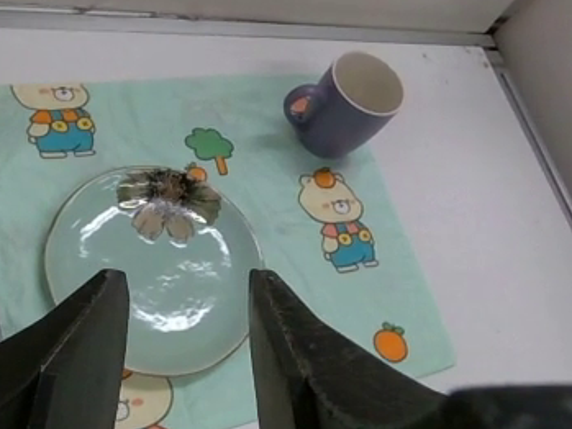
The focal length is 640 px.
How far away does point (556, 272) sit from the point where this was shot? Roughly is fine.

80 centimeters

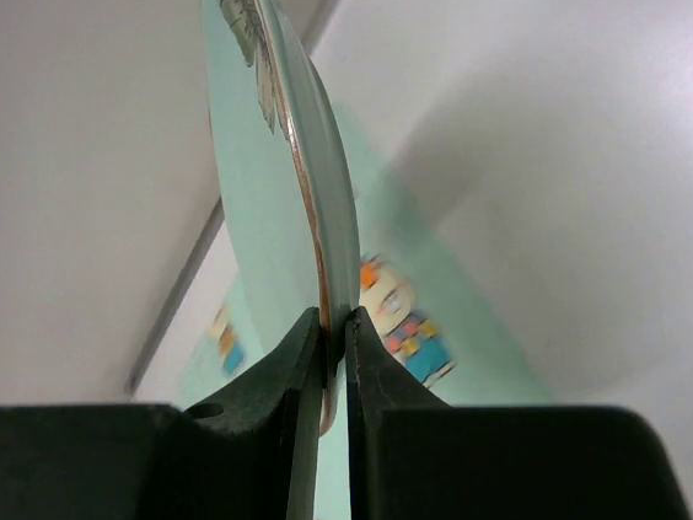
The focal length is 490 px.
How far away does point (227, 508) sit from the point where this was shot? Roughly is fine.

4 centimeters

